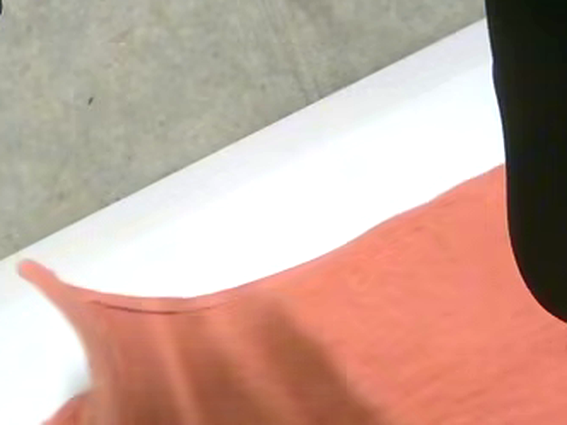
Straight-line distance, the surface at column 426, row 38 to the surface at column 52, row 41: 38.7 centimeters.
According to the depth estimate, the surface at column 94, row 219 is 62.9 centimeters from the camera.
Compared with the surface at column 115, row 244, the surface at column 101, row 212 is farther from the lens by 10.4 centimeters.
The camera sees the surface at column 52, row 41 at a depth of 60.4 centimeters.
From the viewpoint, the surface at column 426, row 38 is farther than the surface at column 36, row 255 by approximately 12.2 centimeters.
